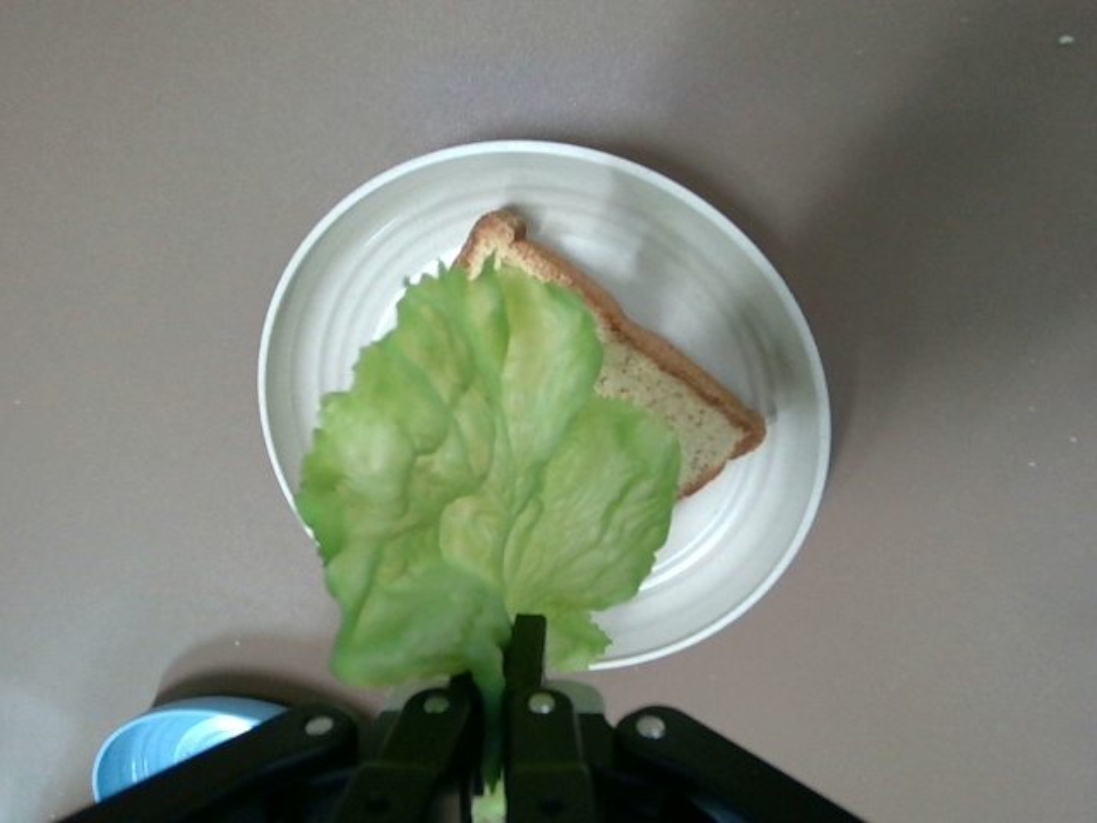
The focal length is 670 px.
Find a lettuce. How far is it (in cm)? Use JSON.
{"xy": [477, 492], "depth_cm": 13.7}
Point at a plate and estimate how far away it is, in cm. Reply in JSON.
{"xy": [672, 258], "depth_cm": 21.2}
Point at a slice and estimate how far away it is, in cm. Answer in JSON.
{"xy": [648, 372], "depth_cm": 21.7}
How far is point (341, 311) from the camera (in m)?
0.233
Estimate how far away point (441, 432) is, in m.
0.133
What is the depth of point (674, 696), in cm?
30.0
